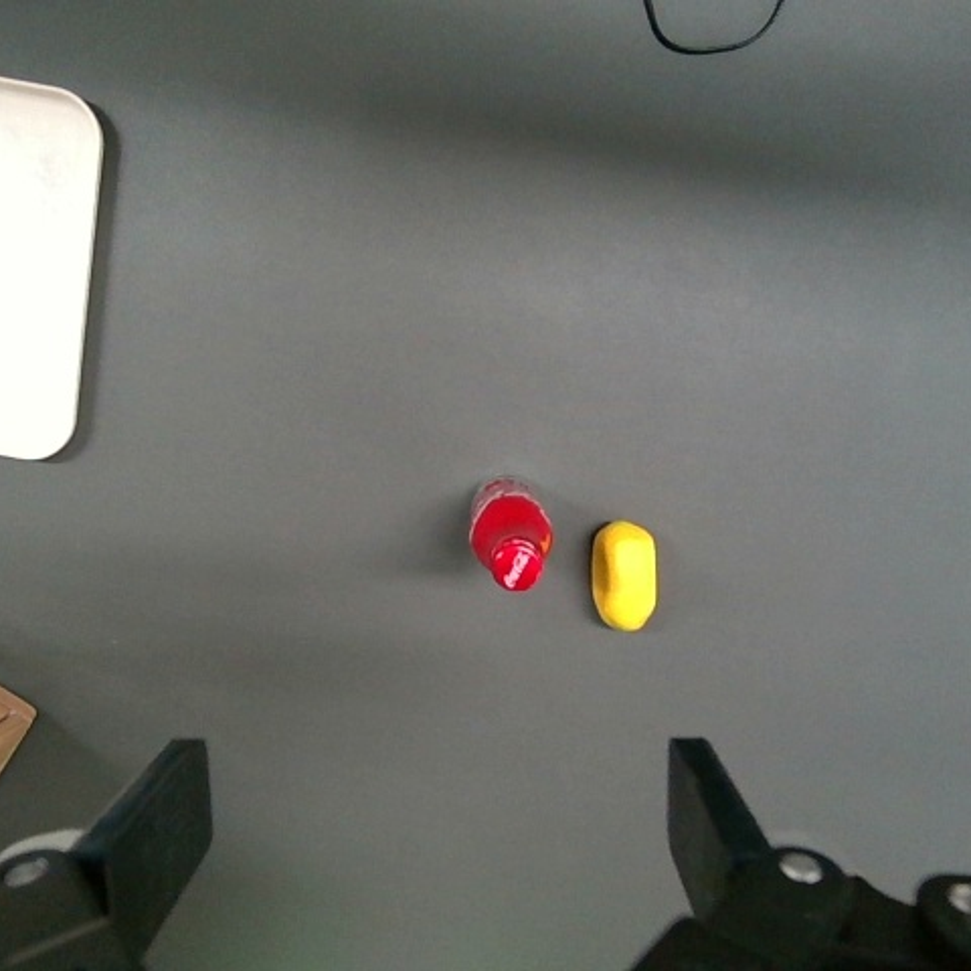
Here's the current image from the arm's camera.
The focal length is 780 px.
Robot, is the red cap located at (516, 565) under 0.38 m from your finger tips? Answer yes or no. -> Yes.
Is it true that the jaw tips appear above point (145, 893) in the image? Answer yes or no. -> Yes.
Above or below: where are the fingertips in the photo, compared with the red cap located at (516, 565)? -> Below.
